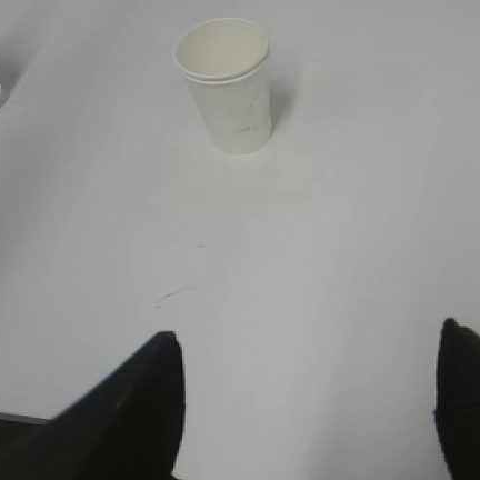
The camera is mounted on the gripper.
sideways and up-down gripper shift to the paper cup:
63 mm left, 32 mm up
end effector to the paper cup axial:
365 mm
